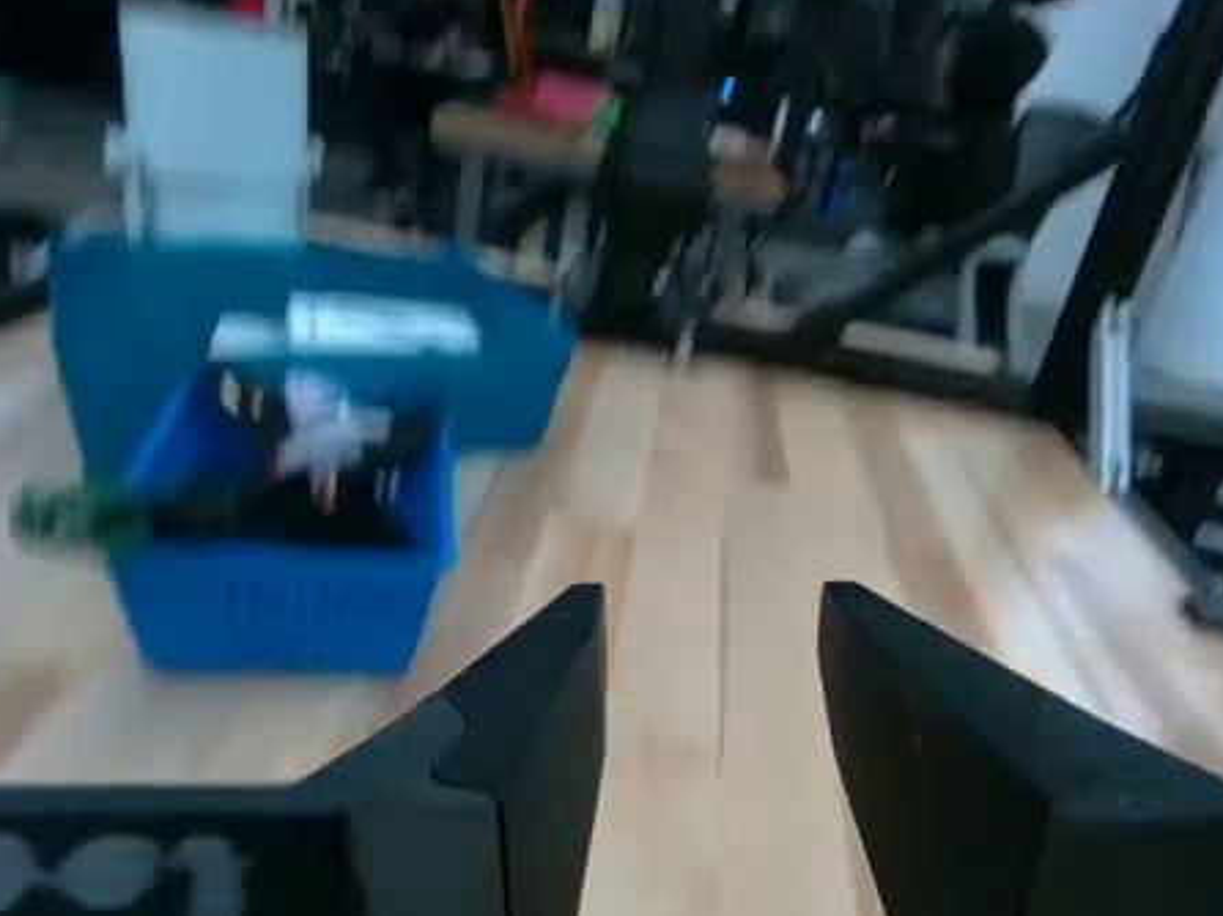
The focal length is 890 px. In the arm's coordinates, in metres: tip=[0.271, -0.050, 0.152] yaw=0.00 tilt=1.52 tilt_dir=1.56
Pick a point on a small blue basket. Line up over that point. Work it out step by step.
Small blue basket: at (283, 527)
Going straight down, the gripper lands: below the image
Gap right in the image ≈ -0.116 m
Gap up in the image ≈ 0.183 m
Image right, in the arm's axes = (cos(yaw), sin(yaw)) = (cos(0.00), sin(0.00)) = (1.000, 0.000)
Image up, in the arm's axes = (-sin(yaw), cos(yaw)) = (0.000, 1.000)
Move = gap right × image right + gap up × image up = -0.116 × (1.000, 0.000) + 0.183 × (0.000, 1.000) = (-0.116, 0.183) m
New position = tip + move = (0.271, -0.050) + (-0.116, 0.183) = (0.155, 0.133) m
Distance to move = √((-0.116)² + 0.183²) = 0.217 m
Already lined up (within 0.02 m)? 0.217 ≥ 0.02, so no
